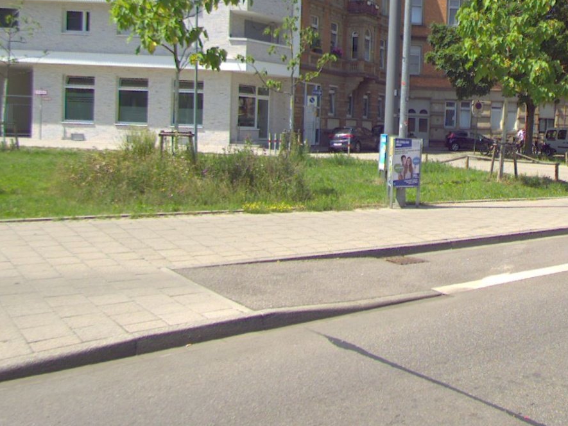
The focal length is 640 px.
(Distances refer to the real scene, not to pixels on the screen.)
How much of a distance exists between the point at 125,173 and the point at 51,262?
465 cm

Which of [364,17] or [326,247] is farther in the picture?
[364,17]

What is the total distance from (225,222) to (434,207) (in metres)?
4.32

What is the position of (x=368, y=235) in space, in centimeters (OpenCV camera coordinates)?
(119, 31, 887)

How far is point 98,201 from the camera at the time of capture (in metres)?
10.4

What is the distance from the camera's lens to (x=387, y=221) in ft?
32.6

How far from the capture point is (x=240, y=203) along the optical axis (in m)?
10.7

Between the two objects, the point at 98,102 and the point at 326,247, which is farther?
the point at 98,102

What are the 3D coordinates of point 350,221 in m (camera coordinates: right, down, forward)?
(1.05, 0.12, 9.91)

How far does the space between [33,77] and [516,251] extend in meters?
31.3

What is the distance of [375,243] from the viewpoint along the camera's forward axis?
8.38 meters

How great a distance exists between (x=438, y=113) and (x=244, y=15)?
18.6 metres

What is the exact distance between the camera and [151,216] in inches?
374

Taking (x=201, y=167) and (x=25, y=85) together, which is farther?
(x=25, y=85)

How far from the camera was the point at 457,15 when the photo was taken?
1698 cm

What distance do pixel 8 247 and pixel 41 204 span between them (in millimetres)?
2654

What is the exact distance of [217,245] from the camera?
7.97m

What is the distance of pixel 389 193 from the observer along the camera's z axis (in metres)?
13.0

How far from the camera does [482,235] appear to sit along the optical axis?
30.3 ft

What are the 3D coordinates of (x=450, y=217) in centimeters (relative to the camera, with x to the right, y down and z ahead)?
(282, 9, 1050)

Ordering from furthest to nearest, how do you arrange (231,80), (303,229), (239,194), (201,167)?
(231,80)
(201,167)
(239,194)
(303,229)

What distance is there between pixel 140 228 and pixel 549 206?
26.4ft

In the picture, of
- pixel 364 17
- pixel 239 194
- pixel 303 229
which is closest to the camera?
pixel 303 229
